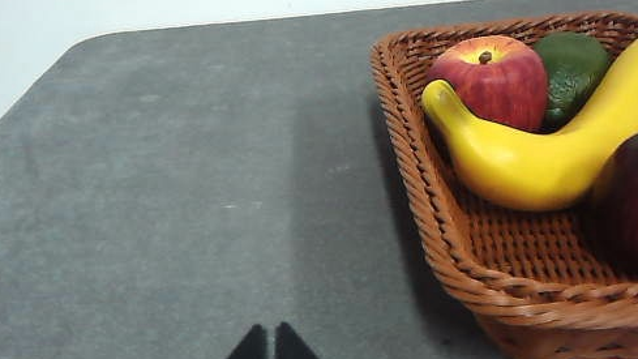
**Question:** camera view, up or down, to get the fingers pointed at the dark green avocado-like fruit
**Answer:** up

**Question:** What left-right and up-down translation of the end effector aligns it with the red apple, leaving depth alone, in cm? Positive means left and down.
**Answer:** (-11.9, -1.8)

**Question:** If the hand keeps moving straight where it points, how far until the fingertips are level with the dark green avocado-like fruit, in cm?
**Answer:** 26.1

**Question:** In which direction and by how much should the end effector translate sideways to align with the yellow banana, in cm? Use signs: + is left.
**Answer:** -14.2

**Question:** Figure out whether the dark green avocado-like fruit lies left or right of the hand.
**Answer:** right

